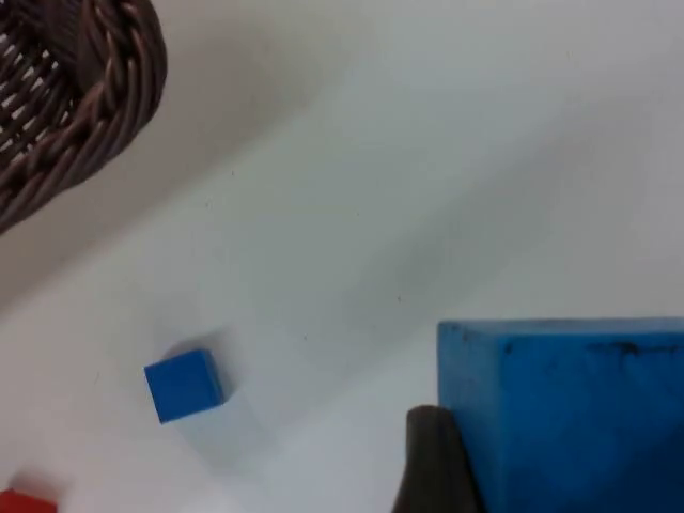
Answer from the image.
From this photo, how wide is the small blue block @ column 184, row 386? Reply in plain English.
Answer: The width of the small blue block @ column 184, row 386 is 0.032 m.
